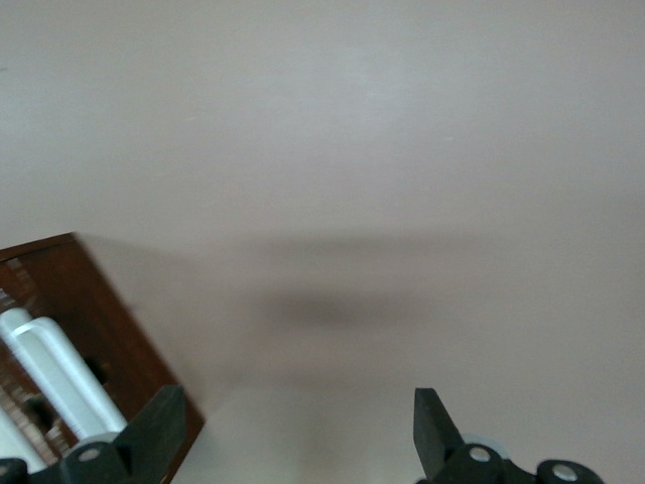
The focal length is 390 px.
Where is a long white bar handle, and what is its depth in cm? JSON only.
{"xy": [56, 379], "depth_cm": 42.2}
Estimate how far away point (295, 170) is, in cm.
51.9
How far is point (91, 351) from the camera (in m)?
0.497
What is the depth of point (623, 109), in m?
0.468
